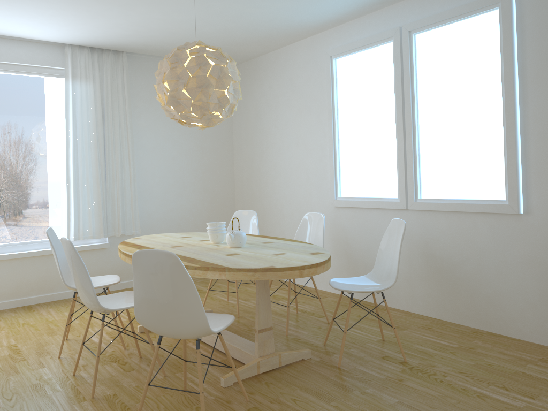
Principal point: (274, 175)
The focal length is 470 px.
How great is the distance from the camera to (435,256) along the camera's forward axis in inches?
154

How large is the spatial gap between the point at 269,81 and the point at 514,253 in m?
3.34

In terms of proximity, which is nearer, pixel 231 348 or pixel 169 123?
pixel 231 348

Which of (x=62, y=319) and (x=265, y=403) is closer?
(x=265, y=403)

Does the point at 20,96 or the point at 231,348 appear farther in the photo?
the point at 20,96

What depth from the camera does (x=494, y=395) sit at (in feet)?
8.36

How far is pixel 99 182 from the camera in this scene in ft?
16.9

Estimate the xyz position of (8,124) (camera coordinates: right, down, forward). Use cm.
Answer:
(-271, -52, 484)

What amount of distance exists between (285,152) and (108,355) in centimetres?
292

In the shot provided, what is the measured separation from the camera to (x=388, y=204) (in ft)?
13.9

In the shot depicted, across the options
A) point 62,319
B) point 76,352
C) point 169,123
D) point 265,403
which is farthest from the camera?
point 169,123

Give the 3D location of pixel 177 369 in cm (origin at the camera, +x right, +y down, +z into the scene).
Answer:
(-62, 125, 305)

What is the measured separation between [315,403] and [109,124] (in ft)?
12.7

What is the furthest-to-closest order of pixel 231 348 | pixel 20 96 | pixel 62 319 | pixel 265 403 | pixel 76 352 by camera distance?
pixel 20 96, pixel 62 319, pixel 76 352, pixel 231 348, pixel 265 403

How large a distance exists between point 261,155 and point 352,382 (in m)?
3.46

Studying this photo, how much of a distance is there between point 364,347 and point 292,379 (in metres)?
0.71

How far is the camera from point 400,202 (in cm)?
412

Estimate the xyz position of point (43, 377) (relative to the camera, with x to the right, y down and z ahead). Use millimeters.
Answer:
(-1461, 1278, 2996)

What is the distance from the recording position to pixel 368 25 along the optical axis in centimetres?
442

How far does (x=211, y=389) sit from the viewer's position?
9.01 ft

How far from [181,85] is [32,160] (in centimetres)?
264

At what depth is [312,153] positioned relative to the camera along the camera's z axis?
16.7 feet

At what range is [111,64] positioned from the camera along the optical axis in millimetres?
5319
